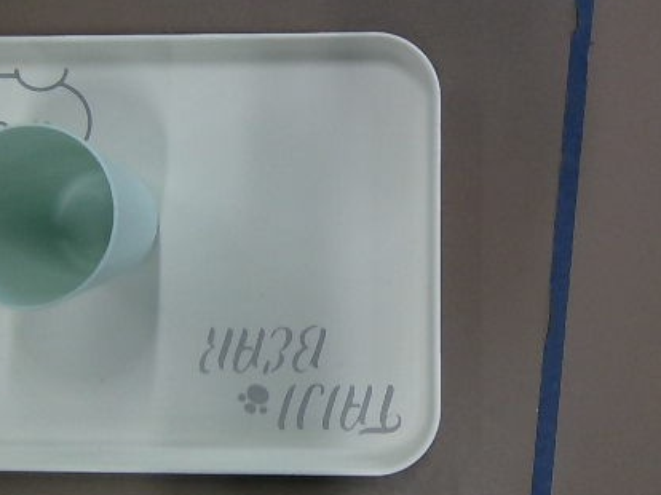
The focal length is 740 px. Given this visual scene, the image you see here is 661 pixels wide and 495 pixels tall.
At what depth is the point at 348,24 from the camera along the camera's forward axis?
0.38 metres

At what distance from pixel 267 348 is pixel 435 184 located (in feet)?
0.40

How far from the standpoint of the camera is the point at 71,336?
395mm

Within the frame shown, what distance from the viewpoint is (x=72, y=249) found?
393 millimetres

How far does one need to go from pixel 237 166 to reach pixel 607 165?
0.19 metres

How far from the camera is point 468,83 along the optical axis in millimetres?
376

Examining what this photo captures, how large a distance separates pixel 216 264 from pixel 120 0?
0.15 metres

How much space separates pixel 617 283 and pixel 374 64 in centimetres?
16.8

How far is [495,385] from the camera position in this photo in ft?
1.24

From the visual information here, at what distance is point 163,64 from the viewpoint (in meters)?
0.39

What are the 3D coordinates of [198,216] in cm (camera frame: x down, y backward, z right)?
(-1.6, -38.9, -6.8)

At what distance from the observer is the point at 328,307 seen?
38.3 centimetres

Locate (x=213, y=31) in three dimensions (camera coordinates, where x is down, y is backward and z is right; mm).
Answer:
(-113, -389, -61)

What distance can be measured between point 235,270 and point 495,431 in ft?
0.52

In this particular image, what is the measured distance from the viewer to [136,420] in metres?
0.39

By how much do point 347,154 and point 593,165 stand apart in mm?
127

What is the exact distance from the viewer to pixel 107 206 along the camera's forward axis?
392mm

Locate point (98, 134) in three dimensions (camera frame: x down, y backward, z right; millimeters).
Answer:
(-59, -393, -122)
